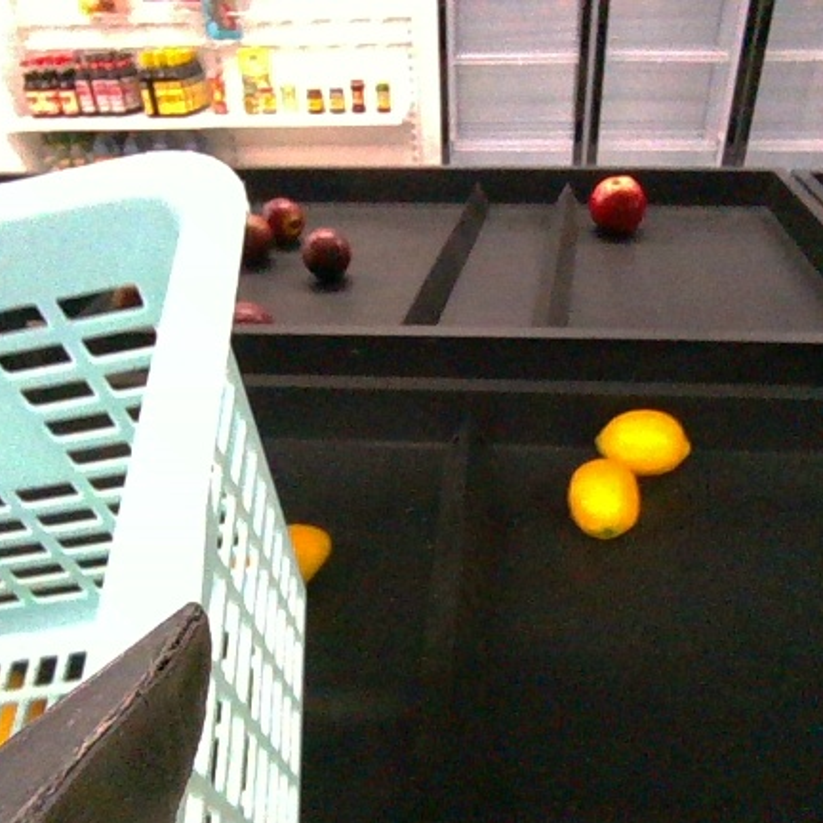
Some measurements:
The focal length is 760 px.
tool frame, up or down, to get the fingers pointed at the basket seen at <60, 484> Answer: down
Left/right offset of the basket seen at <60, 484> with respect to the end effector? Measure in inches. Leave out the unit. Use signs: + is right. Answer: -7.1
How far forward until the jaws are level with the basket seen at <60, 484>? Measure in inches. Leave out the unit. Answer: 7.9
